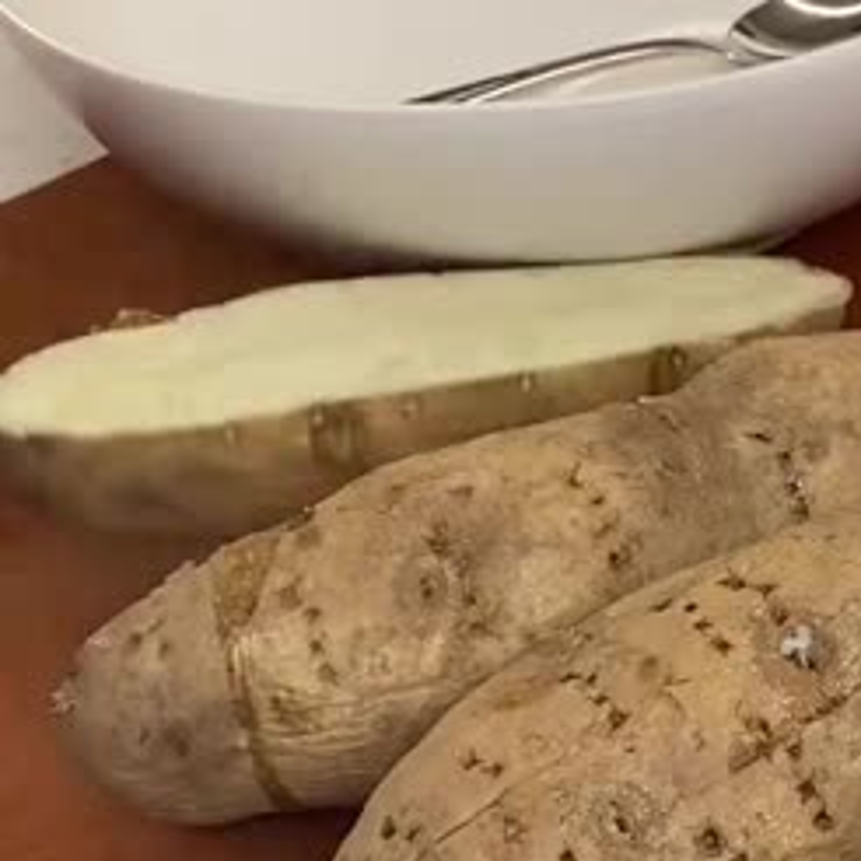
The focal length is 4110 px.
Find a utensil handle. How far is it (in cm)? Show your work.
Location: (565, 71)
Endpoints: (407, 103), (729, 50)
Size in pixels = sqrt((729 - 407)^2 + (103 - 50)^2) = 326 px
Real size ≈ 6.0 cm
Depth = focal length * real size / size in pixels = 4110 * 6.0 / 326 = 75.6 cm
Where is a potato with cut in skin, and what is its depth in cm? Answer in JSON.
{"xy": [477, 572], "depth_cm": 62.4}
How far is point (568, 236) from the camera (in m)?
0.71
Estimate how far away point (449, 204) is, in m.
0.71
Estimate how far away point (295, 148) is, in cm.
69.9
